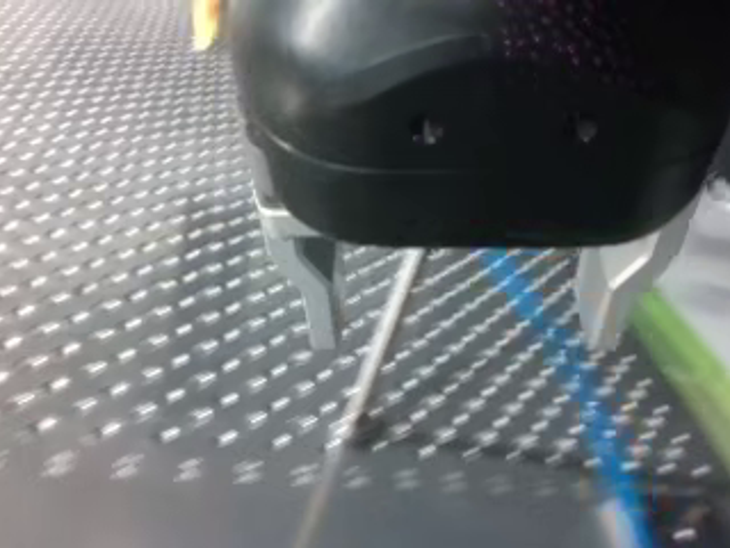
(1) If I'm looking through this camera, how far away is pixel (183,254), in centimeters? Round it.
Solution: Approximately 35 cm
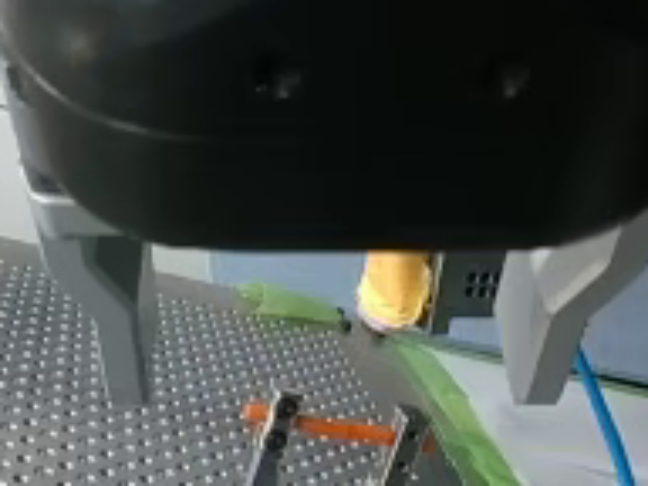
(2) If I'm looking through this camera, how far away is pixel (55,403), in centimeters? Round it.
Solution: Approximately 55 cm
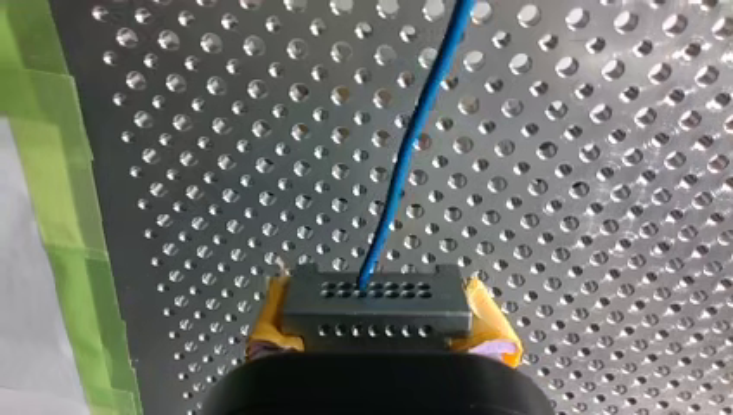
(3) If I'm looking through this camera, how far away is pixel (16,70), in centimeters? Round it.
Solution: Approximately 26 cm
